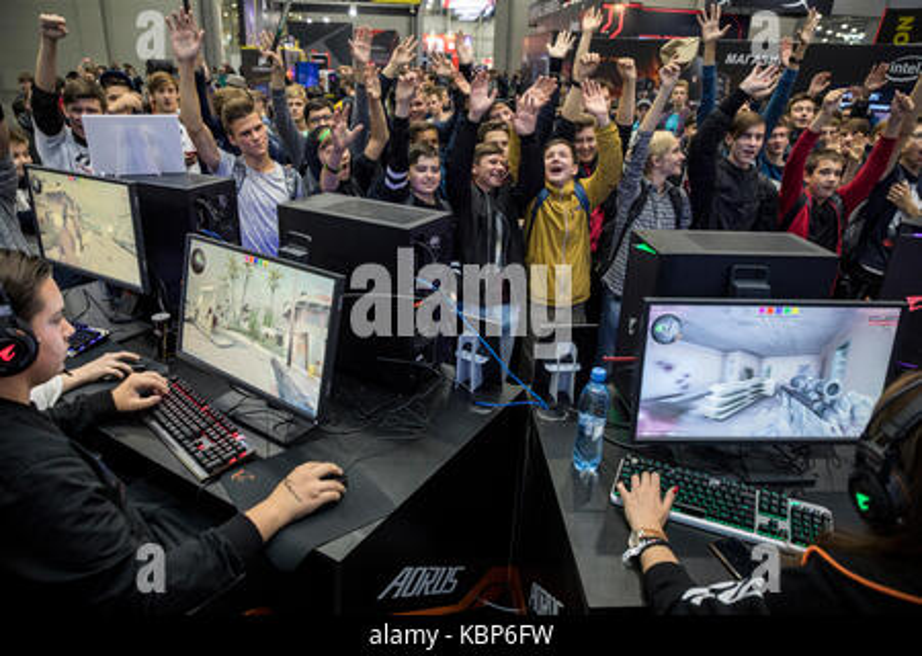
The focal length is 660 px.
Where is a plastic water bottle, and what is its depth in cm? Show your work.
Location: (591, 423)
Endpoints: (584, 472), (599, 367)
Span in the image = √((599 − 584)² + (472 − 367)²) = 106 px
True span ≈ 22.6 cm
Depth = focal length × true span ÷ span in the image = 660 × 22.6 ÷ 106 = 140.7 cm
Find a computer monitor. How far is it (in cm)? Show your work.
Location: (761, 370)
Endpoints: (638, 382), (890, 357)
Span in the image = √((890 − 638)² + (382 − 357)²) = 253 px
True span ≈ 53.2 cm
Depth = focal length × true span ÷ span in the image = 660 × 53.2 ÷ 253 = 138.8 cm
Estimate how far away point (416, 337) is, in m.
1.61
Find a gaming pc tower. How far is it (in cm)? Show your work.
Location: (720, 271)
Endpoints: (625, 281), (836, 257)
Span in the image = √((836 − 625)² + (281 − 257)²) = 212 px
True span ≈ 47.0 cm
Depth = focal length × true span ÷ span in the image = 660 × 47.0 ÷ 212 = 146.3 cm
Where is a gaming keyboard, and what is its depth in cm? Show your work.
Location: (732, 505)
Endpoints: (617, 472), (830, 529)
Span in the image = √((830 − 617)² + (529 − 472)²) = 220 px
True span ≈ 42.3 cm
Depth = focal length × true span ÷ span in the image = 660 × 42.3 ÷ 220 = 126.9 cm
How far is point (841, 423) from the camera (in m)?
1.42
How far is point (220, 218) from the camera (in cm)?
193.0
